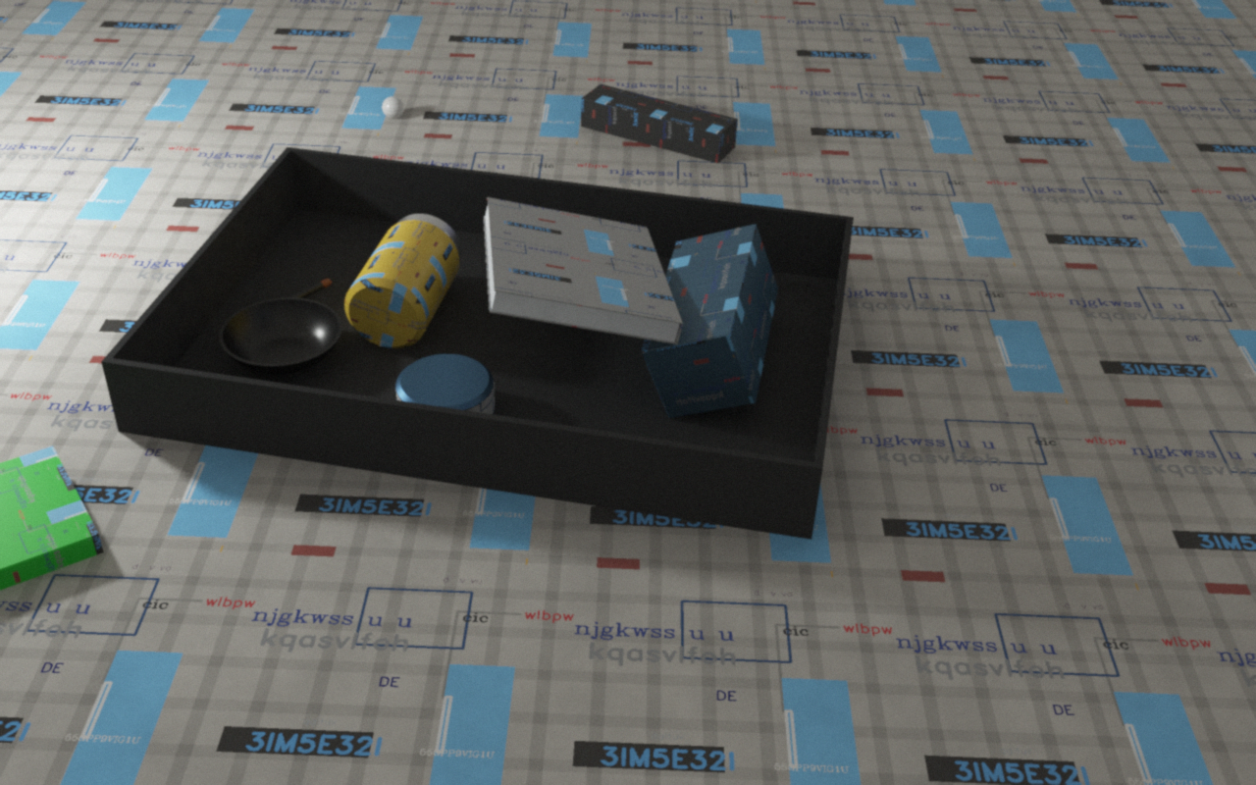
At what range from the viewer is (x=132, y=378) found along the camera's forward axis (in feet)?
3.73

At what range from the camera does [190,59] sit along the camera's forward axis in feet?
5.89

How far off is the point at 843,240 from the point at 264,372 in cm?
58.2

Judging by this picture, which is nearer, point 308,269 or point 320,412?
point 320,412

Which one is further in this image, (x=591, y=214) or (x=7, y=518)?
(x=591, y=214)

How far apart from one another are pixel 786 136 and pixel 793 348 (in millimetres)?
457

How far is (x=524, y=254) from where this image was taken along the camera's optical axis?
3.988 ft

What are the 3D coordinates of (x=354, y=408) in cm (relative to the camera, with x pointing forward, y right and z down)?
(111.1, -22.3, 1.3)

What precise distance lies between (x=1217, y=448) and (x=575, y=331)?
0.59 m

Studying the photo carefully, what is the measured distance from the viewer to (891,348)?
131.8 centimetres

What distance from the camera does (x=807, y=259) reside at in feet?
4.60

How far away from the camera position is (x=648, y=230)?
4.647ft

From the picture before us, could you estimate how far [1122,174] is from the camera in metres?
1.62

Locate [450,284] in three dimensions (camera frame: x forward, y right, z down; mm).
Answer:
(1336, -174, -106)

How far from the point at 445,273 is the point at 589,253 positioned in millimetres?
147

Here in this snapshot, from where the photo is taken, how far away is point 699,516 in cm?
110.9

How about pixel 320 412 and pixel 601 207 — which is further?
pixel 601 207
